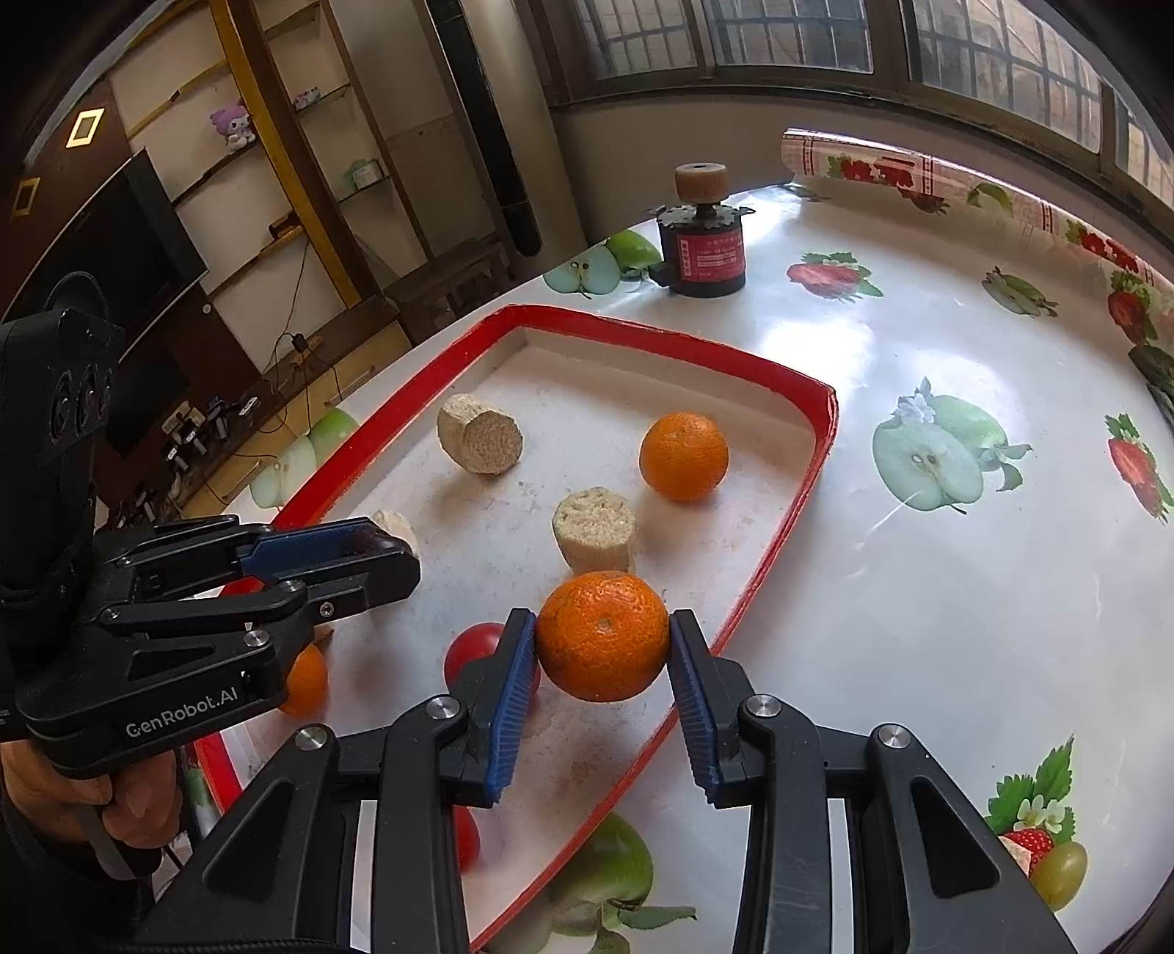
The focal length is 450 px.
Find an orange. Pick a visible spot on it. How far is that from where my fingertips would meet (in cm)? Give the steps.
Where the fingertips would meet: at (602, 629), depth ~ 12.9 cm
Orange: at (601, 634), depth ~ 10.7 cm
Forward = object depth - fingertip depth = 10.7 - 12.9 = -2.2 cm
Right of the fingertips ~ 0.0 cm
Down from the fingertips ~ -0.5 cm
Total distance = sqrt(forward**2 + right**2 + down**2) = sqrt((-2.2)**2 + 0.0**2 + (-0.5)**2) = 2.3 cm
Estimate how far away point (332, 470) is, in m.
0.21
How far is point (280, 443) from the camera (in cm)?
137.1
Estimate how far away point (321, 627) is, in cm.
18.0
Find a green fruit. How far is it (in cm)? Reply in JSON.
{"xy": [923, 465], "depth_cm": 16.8}
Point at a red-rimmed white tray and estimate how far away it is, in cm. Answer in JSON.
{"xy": [585, 385], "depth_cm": 23.9}
